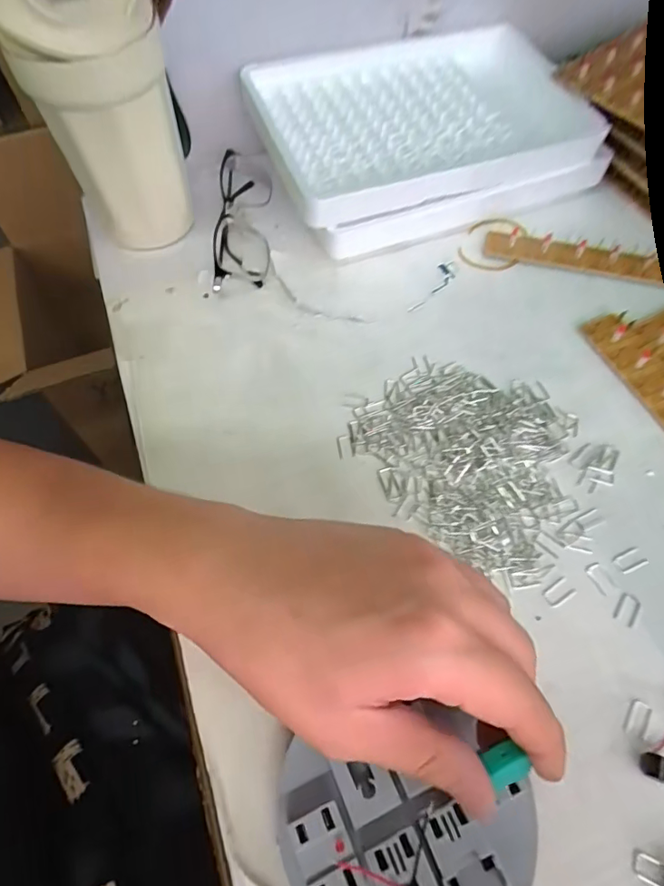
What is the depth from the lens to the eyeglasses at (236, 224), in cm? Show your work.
Edge pixels: (234, 150), (234, 277)
Actual size parallel to the image plane ≈ 9.7 cm
Size in the image = 277 − 150 = 127 px
Focal length ≈ 520 px
Distance from the camera = focal length × actual size ÷ size in the image = 520 × 9.7 ÷ 127 = 39.7 cm
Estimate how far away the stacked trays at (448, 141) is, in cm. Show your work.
Edge pixels: (276, 170), (604, 118)
Actual size parallel to the image plane ≈ 26.6 cm
Size in the image = √((604 − 276)² + (170 − 118)²) = 332 px
Distance from the camera = focal length × actual size ÷ size in the image = 520 × 26.6 ÷ 332 = 41.7 cm
